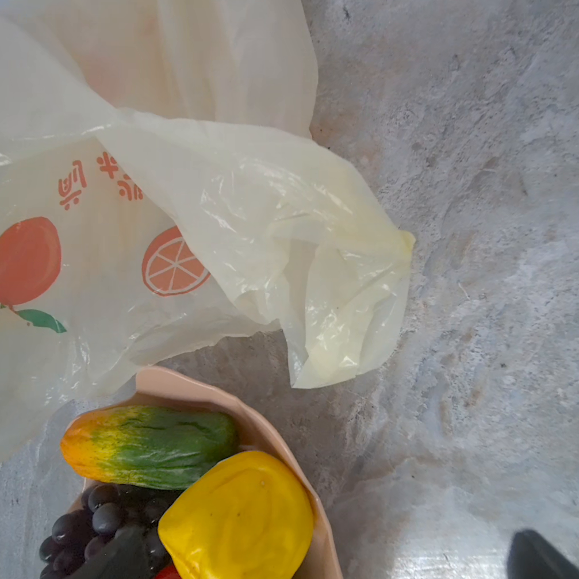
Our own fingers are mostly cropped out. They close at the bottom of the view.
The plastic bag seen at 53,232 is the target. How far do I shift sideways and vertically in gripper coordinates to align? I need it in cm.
To line the gripper up with the plastic bag seen at 53,232 in its own frame, it should move 18.3 centimeters to the left and 3.0 centimeters up.
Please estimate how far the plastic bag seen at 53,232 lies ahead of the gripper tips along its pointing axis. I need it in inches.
It's 7.3 inches.
